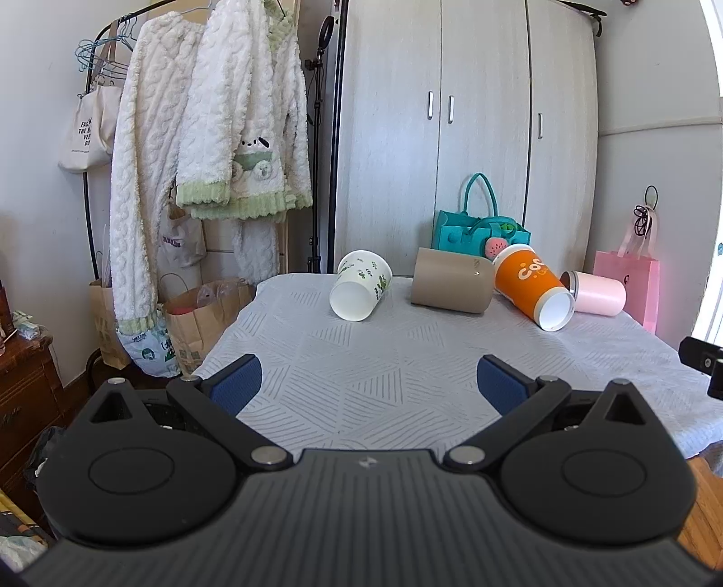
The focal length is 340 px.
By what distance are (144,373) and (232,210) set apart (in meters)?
0.826

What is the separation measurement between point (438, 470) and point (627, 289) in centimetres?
118.4

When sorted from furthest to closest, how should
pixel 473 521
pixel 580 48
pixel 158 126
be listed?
pixel 580 48 > pixel 158 126 > pixel 473 521

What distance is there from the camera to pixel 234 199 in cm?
74.0

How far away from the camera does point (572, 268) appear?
124.6 cm

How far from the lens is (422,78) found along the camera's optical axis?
99.2 cm

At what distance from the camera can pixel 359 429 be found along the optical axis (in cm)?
22.4

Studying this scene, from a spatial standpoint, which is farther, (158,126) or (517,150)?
(517,150)

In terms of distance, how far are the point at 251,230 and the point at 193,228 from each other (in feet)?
0.978

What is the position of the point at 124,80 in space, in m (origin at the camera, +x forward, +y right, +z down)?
(0.820, -0.870, -0.712)

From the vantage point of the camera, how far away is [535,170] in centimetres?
110.7

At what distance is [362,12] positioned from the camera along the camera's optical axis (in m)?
0.895

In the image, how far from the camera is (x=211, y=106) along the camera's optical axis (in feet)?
1.937

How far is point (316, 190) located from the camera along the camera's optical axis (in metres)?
1.229

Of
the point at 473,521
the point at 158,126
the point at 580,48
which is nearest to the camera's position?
the point at 473,521

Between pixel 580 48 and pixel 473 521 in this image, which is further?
pixel 580 48

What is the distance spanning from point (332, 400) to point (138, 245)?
0.754 meters

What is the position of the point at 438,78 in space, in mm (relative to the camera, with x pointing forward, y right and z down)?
(993, 251, -685)

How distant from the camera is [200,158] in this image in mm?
614

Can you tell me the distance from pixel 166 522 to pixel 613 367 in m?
0.420

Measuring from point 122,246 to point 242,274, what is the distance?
0.461 metres

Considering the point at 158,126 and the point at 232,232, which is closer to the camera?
the point at 158,126

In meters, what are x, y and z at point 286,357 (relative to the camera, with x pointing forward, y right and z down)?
(0.311, -0.075, 0.076)
